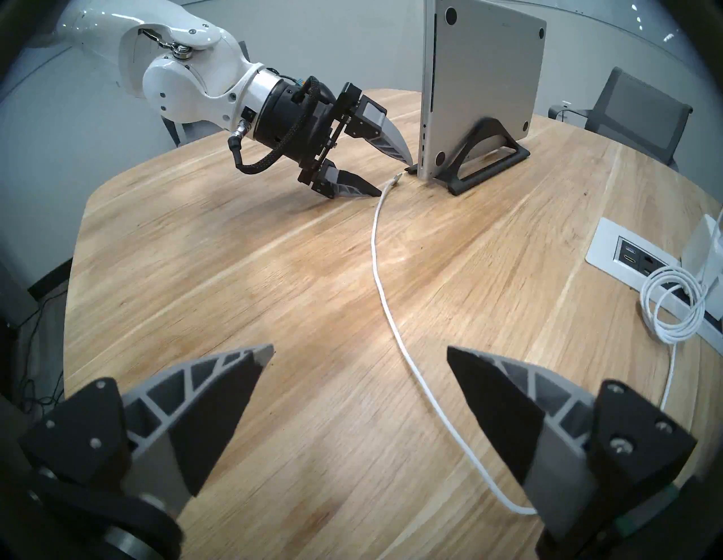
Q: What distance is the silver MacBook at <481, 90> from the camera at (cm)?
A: 33.6
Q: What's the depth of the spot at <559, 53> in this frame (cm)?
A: 153.3
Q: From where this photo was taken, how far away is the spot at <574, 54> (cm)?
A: 146.1
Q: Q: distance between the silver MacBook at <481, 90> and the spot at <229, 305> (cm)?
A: 40.6
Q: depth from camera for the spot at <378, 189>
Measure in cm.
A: 37.3
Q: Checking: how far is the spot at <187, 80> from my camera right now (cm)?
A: 22.3
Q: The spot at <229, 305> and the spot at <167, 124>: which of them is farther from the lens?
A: spot at <167, 124>
